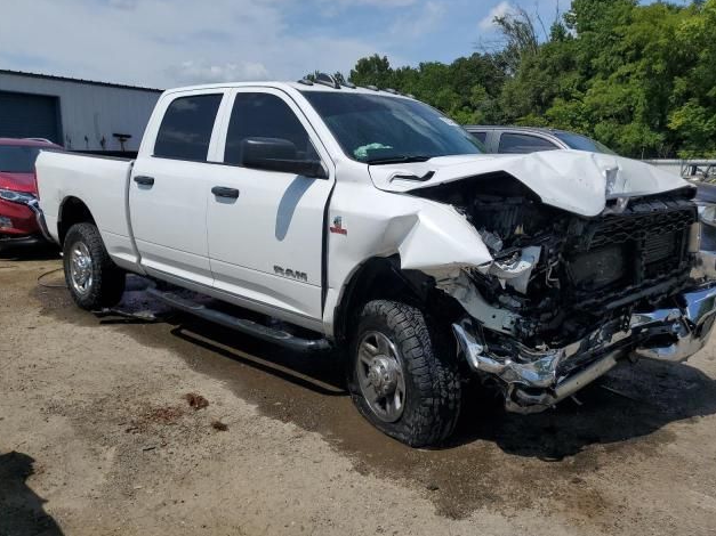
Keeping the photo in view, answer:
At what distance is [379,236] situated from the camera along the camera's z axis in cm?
363

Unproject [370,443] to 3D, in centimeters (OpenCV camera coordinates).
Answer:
(7, 103, 393)

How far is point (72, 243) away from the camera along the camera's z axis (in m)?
6.50

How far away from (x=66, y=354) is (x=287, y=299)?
2.24m

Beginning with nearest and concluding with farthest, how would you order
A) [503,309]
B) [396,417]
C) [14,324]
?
1. [503,309]
2. [396,417]
3. [14,324]

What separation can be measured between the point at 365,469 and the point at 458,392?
655mm

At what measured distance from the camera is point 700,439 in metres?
4.03

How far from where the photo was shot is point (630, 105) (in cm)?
2972

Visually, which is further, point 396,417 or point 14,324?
point 14,324

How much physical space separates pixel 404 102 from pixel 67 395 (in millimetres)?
3244

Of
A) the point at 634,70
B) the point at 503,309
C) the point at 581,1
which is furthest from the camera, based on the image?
the point at 581,1

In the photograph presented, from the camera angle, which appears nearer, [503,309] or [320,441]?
[503,309]

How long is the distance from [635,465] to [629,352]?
62 cm

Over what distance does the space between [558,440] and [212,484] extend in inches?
80.1

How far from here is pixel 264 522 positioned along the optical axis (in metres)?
3.16

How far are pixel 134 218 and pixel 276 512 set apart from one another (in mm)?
3188

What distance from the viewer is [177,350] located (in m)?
5.58

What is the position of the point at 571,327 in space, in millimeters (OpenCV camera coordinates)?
(1107, 311, 3463)

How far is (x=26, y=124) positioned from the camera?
21679 mm

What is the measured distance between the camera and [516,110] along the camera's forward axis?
39.0 meters

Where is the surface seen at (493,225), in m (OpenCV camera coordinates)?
(0.71, -0.22, 3.48)

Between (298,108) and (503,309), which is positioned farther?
(298,108)

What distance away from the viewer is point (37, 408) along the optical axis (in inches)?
171
